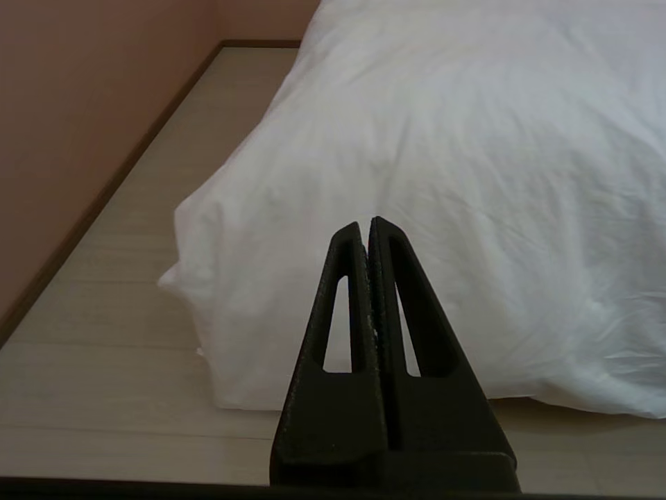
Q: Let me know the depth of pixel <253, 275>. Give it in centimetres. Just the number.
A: 59.1
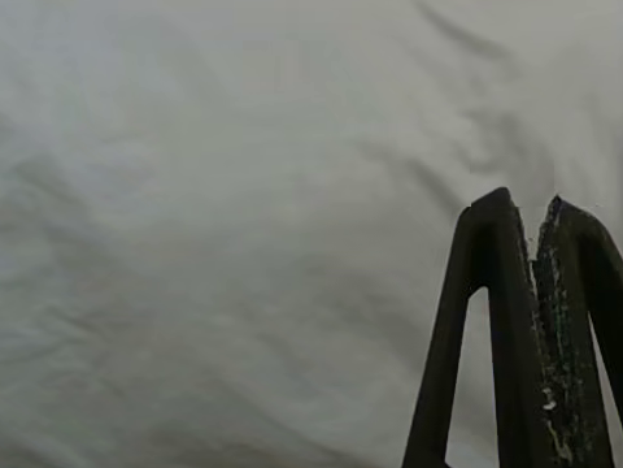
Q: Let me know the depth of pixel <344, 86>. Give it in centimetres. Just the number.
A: 53.0
